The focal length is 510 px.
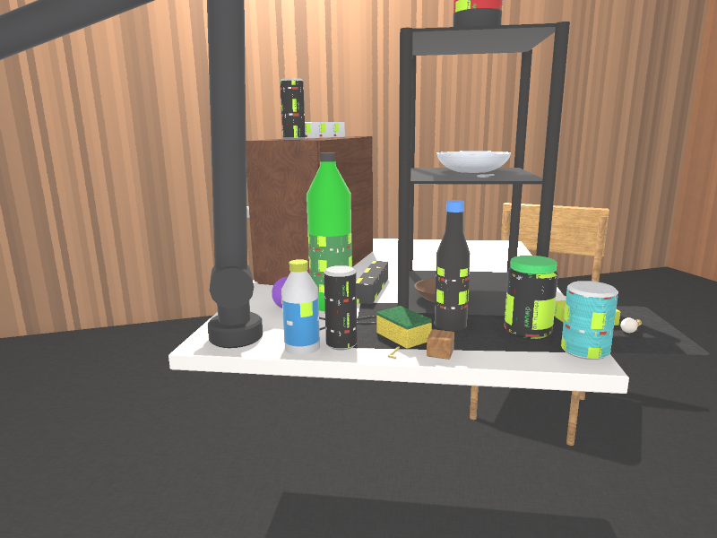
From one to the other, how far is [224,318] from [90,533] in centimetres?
114.8

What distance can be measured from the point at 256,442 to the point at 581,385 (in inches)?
59.34

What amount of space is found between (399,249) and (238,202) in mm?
313

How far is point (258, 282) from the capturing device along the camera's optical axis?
47.83 inches

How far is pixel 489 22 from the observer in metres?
0.91

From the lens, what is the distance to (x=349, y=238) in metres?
1.01

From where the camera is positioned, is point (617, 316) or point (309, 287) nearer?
point (309, 287)

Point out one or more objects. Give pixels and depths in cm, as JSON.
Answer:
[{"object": "sponge", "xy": [403, 326], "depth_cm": 84.4}, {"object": "bowl", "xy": [473, 161], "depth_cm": 102.9}, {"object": "bottle", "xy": [328, 222], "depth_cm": 97.8}]

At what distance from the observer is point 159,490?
5.665 feet

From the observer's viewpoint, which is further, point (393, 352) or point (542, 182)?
point (542, 182)

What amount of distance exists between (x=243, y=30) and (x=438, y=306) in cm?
55.7

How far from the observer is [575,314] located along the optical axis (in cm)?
79.5

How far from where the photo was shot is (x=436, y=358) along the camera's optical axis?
2.677 feet

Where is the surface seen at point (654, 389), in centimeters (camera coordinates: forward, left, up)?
(233.4, -136.2, -55.4)

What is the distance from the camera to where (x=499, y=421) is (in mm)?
2097

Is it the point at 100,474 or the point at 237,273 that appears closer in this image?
the point at 237,273

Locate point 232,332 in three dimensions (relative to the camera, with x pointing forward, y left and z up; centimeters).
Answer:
(85.2, 21.1, -10.6)

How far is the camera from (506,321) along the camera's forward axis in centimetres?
90.5
